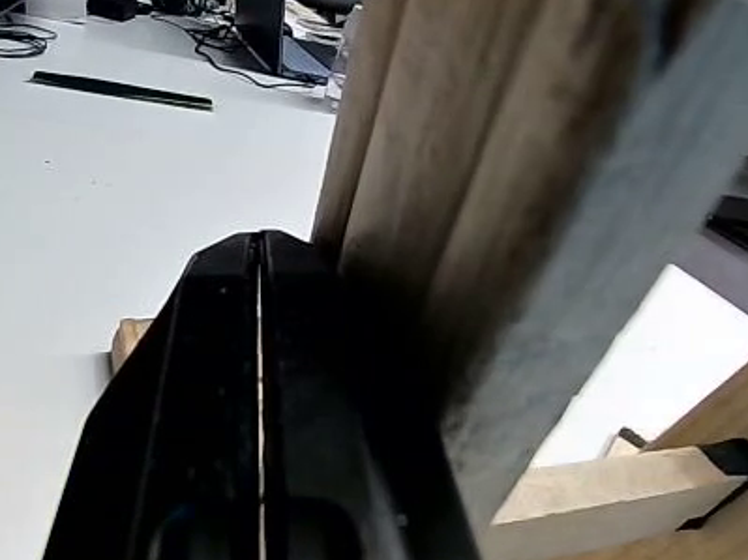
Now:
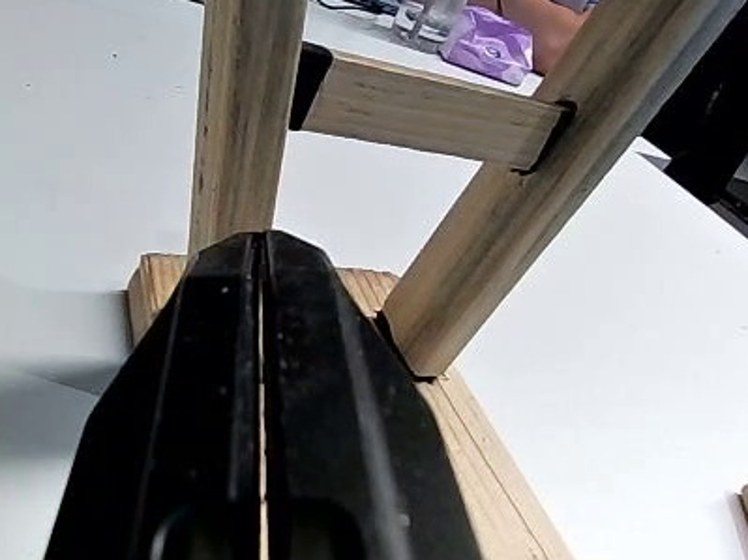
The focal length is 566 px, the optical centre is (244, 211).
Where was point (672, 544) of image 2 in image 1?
out of view
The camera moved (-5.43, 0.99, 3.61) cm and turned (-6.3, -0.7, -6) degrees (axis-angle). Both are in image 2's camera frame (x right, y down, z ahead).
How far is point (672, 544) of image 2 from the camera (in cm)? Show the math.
Match in image 1: out of view, so can't triangulate
Depth ≈ 24.8 cm
